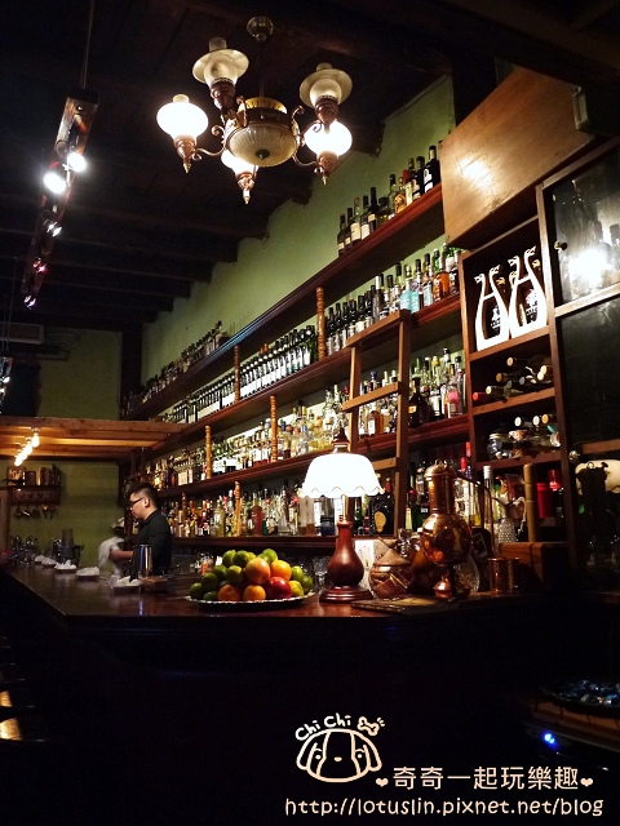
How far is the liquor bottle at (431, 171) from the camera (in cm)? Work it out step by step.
Edges: (431, 145), (431, 188)
Physical size ≈ 19.4 cm
Size in pixels = 188 - 145 = 43 px
Focal length ≈ 670 px
Depth = focal length × physical size / size in pixels = 670 × 19.4 / 43 = 302.3 cm
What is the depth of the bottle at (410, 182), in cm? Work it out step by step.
Edges: (410, 158), (408, 205)
Physical size ≈ 21.9 cm
Size in pixels = √((410 - 408)² + (205 - 158)²) = 47 px
Depth = focal length × physical size / size in pixels = 670 × 21.9 / 47 = 312.2 cm
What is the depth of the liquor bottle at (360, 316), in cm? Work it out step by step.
Edges: (360, 294), (360, 332)
Physical size ≈ 21.6 cm
Size in pixels = 332 - 294 = 38 px
Depth = focal length × physical size / size in pixels = 670 × 21.6 / 38 = 380.8 cm
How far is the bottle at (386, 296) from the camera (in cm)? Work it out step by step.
Edges: (389, 274), (385, 317)
Physical size ≈ 21.5 cm
Size in pixels = √((389 - 385)² + (317 - 274)²) = 43 px
Depth = focal length × physical size / size in pixels = 670 × 21.5 / 43 = 335.0 cm
